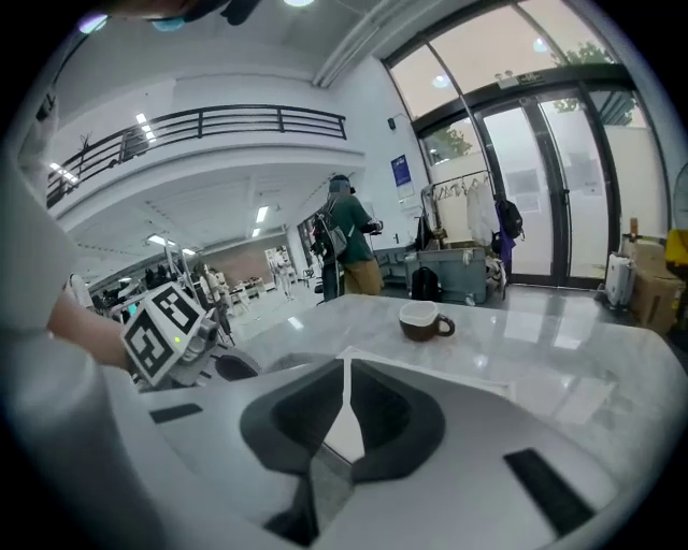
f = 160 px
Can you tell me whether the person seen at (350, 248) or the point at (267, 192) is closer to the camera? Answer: The person seen at (350, 248).
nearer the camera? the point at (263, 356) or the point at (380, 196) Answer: The point at (263, 356).
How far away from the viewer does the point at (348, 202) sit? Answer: 1.33 m.
